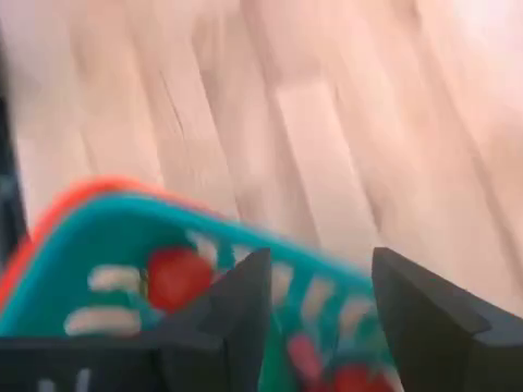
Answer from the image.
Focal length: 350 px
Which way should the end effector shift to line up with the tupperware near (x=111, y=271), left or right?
I'm going with left.
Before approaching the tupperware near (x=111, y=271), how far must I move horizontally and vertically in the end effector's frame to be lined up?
Go 12.1 cm left and 6.1 cm down.
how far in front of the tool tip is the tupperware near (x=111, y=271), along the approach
Around 8.7 cm forward.
